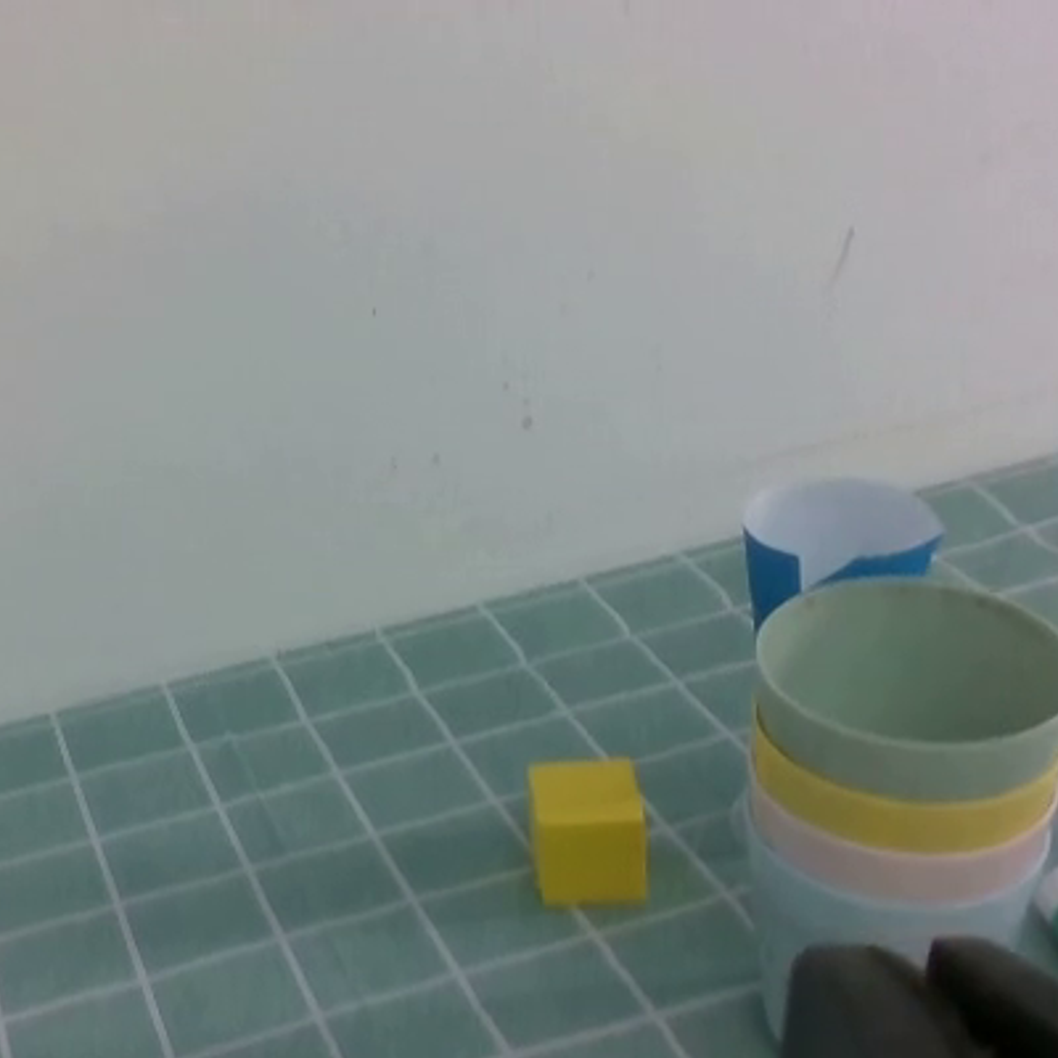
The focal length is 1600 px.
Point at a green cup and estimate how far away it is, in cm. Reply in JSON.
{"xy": [916, 689], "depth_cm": 45.4}
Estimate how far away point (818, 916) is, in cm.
43.0
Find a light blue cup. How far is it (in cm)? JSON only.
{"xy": [815, 530], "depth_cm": 53.2}
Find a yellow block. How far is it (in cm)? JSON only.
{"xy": [588, 805], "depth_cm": 54.4}
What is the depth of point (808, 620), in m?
0.439
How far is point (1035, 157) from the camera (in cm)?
71.6
